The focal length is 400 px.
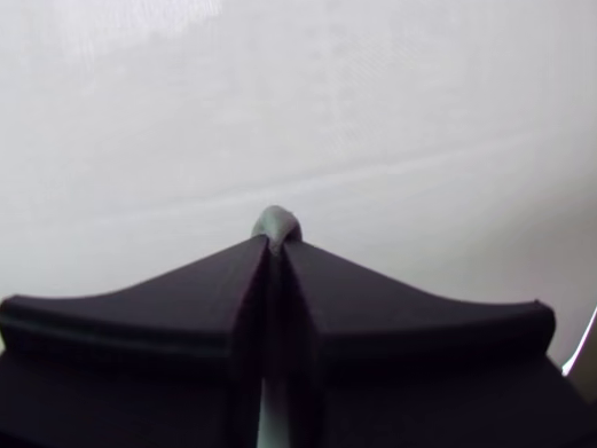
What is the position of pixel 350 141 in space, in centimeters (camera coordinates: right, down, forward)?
(4.8, -7.6, 35.9)

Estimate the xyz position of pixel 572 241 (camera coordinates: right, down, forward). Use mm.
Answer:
(392, 47, 469)

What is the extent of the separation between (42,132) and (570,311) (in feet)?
2.574

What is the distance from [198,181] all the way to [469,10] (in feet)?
1.014

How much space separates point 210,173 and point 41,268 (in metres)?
0.248

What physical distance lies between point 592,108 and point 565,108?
0.057 m

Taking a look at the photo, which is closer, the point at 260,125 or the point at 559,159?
the point at 260,125

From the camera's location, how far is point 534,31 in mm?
325

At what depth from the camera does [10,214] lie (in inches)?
14.16

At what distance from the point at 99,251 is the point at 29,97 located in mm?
178

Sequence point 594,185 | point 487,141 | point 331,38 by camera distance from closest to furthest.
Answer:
point 331,38 → point 487,141 → point 594,185

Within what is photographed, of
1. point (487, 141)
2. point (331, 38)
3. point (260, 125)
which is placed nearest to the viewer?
point (331, 38)

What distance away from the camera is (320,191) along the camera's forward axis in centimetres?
38.0

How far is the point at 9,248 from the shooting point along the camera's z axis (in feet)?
1.246

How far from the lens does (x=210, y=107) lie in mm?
329

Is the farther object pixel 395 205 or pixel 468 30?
pixel 395 205

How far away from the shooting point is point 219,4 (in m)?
0.286

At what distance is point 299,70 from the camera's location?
32.2cm

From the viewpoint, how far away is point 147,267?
0.403 m

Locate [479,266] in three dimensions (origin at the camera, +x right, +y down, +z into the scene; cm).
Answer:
(22.4, 6.1, 45.4)

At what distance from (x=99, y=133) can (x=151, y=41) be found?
0.102m

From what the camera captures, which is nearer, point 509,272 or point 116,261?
point 116,261

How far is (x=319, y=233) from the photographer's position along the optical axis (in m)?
0.401
